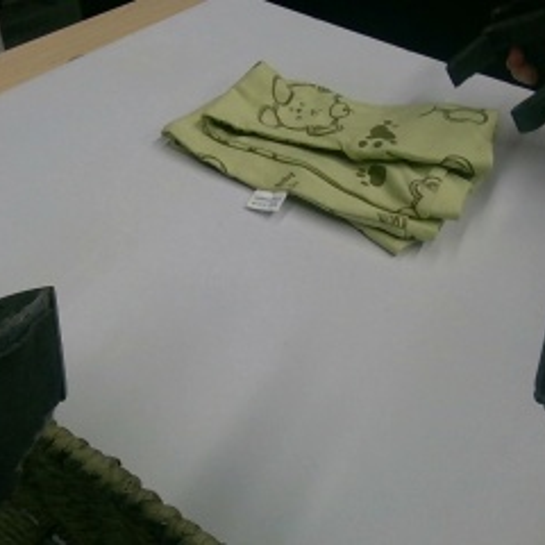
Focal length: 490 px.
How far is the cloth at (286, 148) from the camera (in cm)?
37.4
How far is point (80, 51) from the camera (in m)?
0.537
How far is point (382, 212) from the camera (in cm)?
35.1
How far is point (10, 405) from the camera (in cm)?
7.1
